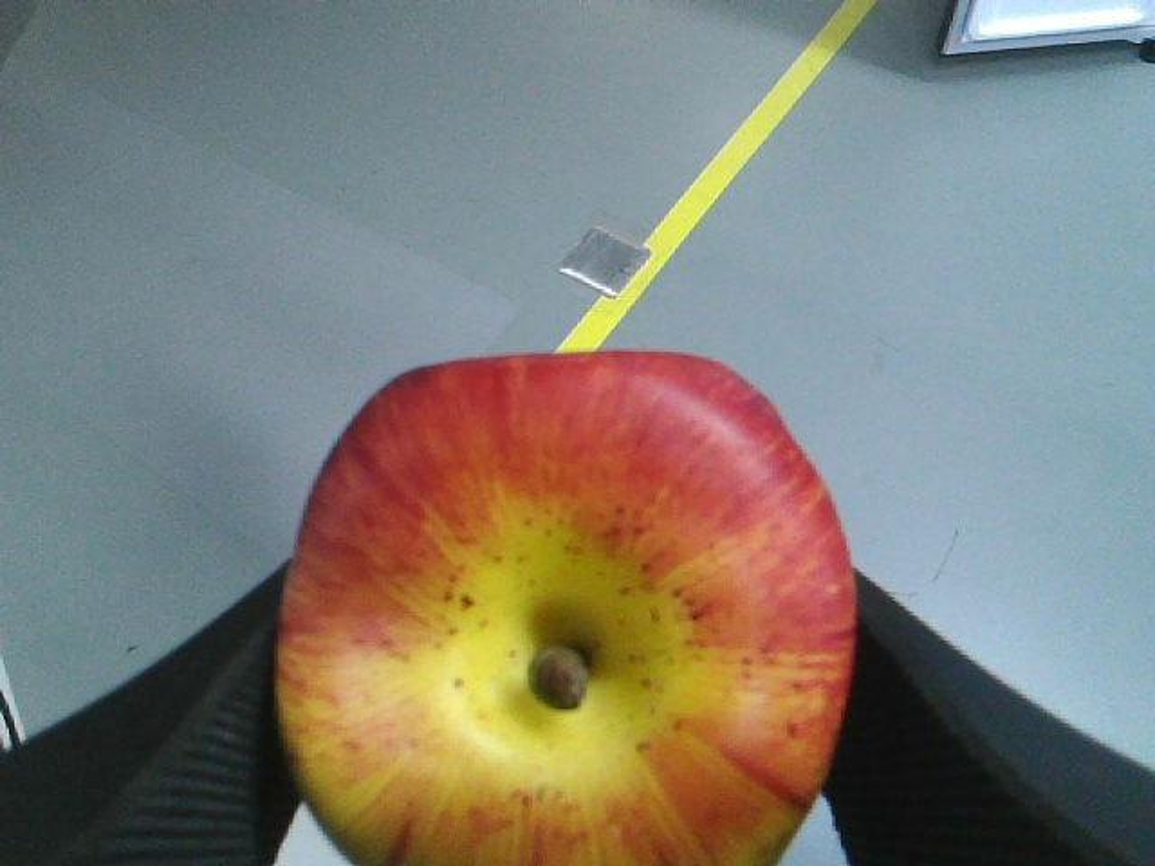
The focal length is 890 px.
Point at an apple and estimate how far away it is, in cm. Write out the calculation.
Pixel: (567, 623)
Edges: (282, 608), (854, 608)
Span in pixels = 854 - 282 = 572 px
True span ≈ 6.4 cm
Depth = focal length * true span / span in pixels = 890 * 6.4 / 572 = 10.0 cm
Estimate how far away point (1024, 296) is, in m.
1.348
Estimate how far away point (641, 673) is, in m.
0.100
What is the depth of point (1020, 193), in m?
1.456
